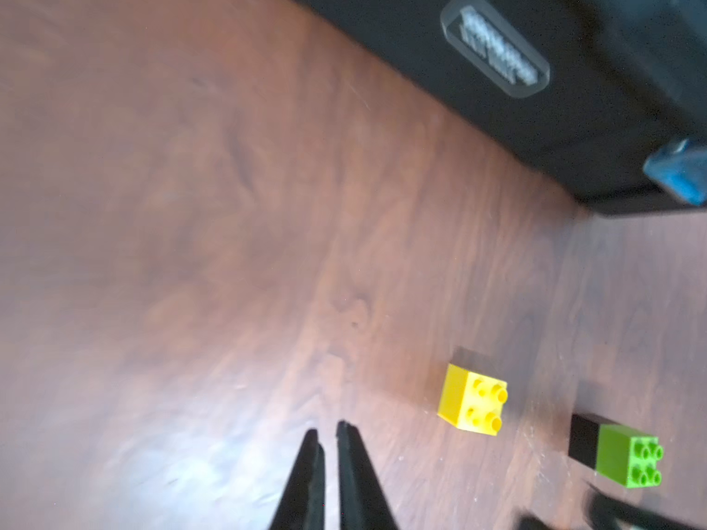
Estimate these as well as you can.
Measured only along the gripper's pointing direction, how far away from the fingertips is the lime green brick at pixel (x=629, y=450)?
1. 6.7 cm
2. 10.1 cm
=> 1
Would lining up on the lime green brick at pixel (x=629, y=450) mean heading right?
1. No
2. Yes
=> 2
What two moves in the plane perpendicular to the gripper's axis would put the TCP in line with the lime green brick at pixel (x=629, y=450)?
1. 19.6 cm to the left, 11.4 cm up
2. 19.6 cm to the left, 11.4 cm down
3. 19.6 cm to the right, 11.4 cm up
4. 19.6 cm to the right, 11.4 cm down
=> 4
